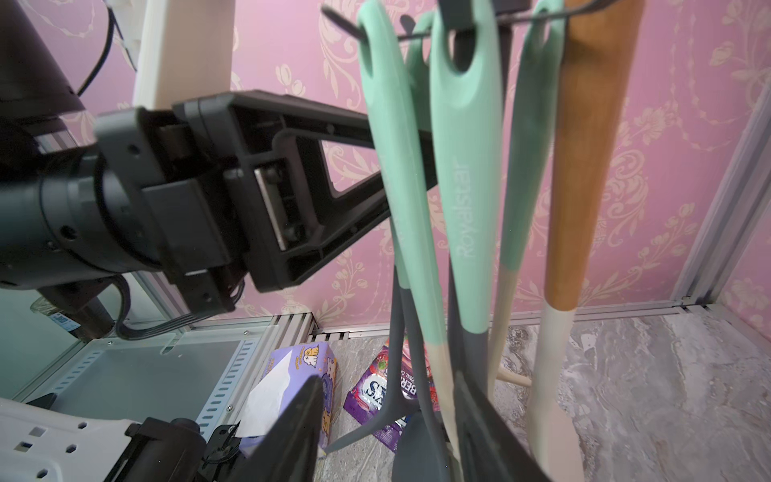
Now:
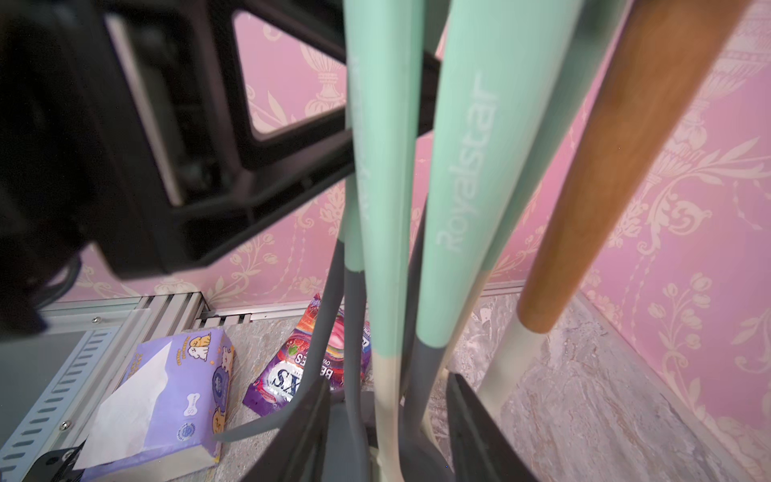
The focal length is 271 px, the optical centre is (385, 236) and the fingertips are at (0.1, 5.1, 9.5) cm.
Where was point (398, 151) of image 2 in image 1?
[415, 202]
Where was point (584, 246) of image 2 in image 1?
[577, 236]
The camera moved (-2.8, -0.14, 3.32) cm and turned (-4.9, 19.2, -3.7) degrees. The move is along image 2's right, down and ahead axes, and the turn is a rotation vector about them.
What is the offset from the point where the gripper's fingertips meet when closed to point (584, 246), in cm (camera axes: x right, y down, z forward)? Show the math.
Match in image 1: (577, 236)
Lens distortion: small
With the camera's turn undone = (577, 236) rotated by (4.9, -19.2, 3.7) degrees = (464, 222)
Parallax in x = 464 - 584 = -120 px
Pixels from centre = 464 - 385 = 79 px
Depth = (focal length · move right - pixels from centre · move ahead) / parallax = (271 · (-2.8) - 79 · 3.32) / (-120) = (-758.8 - 262.28) / (-120) = -1021.08 / (-120) = 8.5 cm
Right of the camera = (x - centre x) · depth / focal length = (584 - 385) · 8.5 / 271 = 6.2 cm
Down from the camera = (y - centre y) · depth / focal length = (246 - 236) · 8.5 / 271 = 0.3 cm
From the fingertips = (right, down, depth) - fingertips = (6.2, 0.3, 8.5) - (0.1, 5.1, 9.5) = (6.1, -4.8, -1.0) cm
Would the fingertips close on that exact spot? no
